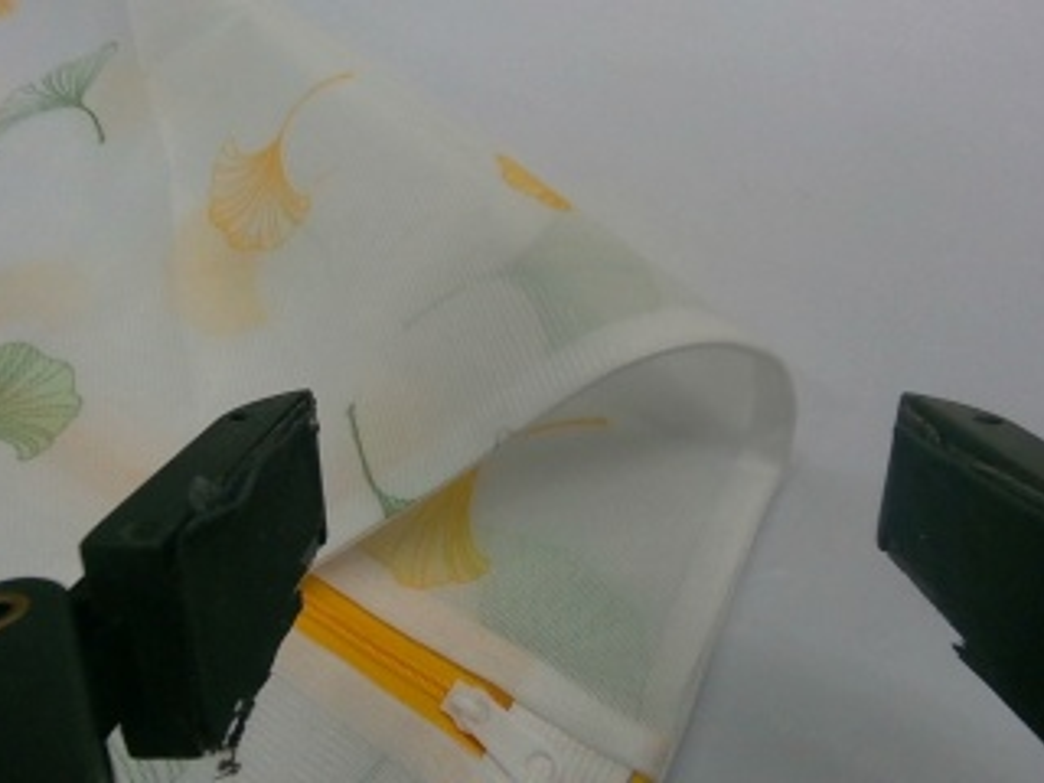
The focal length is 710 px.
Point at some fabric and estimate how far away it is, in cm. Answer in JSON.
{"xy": [177, 223], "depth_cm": 21.9}
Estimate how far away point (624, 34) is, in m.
0.274
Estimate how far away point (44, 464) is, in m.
0.172
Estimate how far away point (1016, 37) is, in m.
0.256
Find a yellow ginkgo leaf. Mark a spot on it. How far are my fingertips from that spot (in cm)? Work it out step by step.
Where the fingertips would meet: pixel (596, 432), depth ≈ 11.2 cm
Yellow ginkgo leaf: pixel (422, 546), depth ≈ 15.3 cm
Ahead = object depth − fingertip depth = 15.3 − 11.2 = 4.1 cm
Right of the fingertips ≈ -3.4 cm
Down from the fingertips ≈ 2.7 cm
Distance = √(ahead² + right² + down²) = √(4.1² + (-3.4)² + 2.7²) = 6.0 cm
